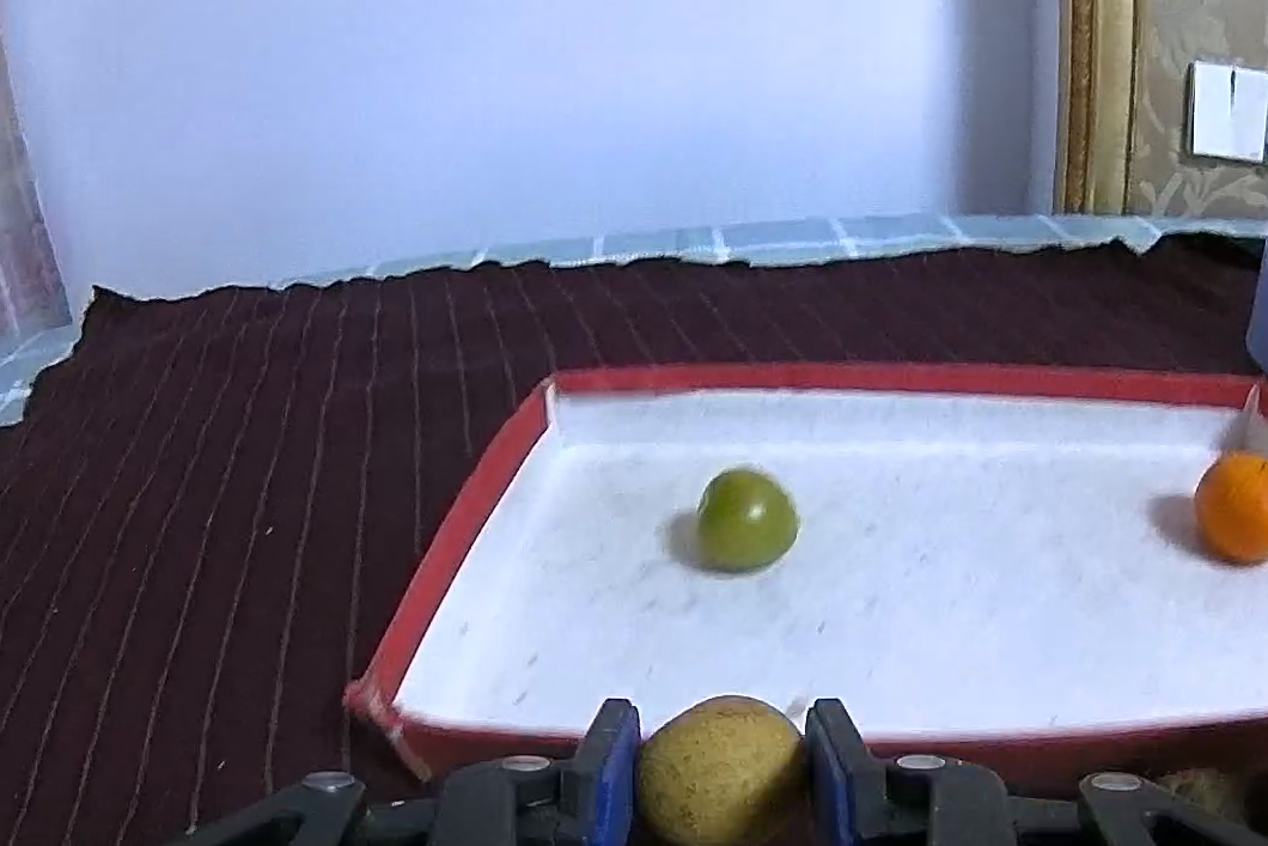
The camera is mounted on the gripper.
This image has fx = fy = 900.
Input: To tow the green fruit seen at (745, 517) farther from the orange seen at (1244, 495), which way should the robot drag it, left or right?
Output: Left
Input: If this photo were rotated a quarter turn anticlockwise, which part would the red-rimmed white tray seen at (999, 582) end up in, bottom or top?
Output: Top
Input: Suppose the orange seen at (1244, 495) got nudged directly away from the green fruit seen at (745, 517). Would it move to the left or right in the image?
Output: Right
